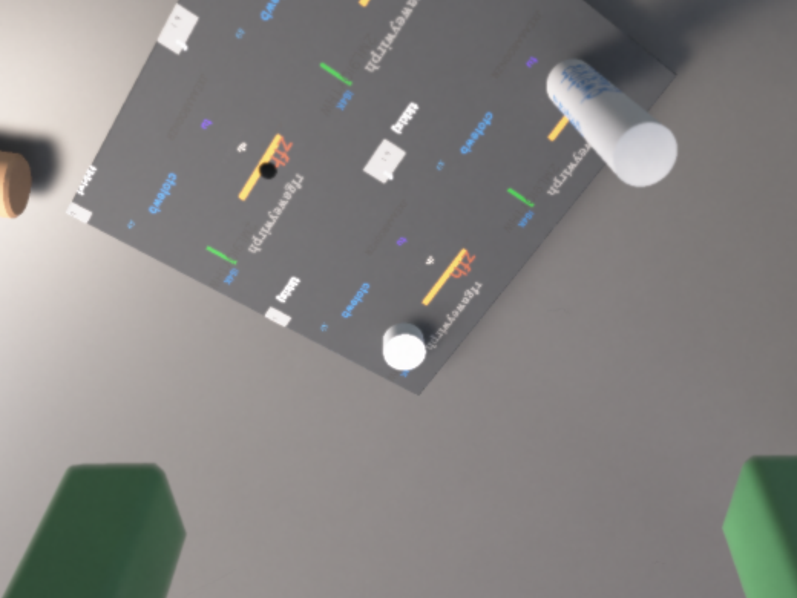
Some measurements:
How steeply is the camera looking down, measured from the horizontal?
62 degrees
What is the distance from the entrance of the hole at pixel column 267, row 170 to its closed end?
8 millimetres
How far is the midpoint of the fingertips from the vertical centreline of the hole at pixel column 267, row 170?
38 millimetres
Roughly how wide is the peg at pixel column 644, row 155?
13 millimetres
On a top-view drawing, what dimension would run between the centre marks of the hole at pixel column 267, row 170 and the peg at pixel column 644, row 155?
86 millimetres
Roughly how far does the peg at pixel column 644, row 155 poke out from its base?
62 millimetres
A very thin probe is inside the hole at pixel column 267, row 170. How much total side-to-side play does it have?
5 millimetres
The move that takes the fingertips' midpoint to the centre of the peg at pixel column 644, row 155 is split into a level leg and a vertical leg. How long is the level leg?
50 millimetres
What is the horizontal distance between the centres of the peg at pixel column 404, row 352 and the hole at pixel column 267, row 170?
67 millimetres
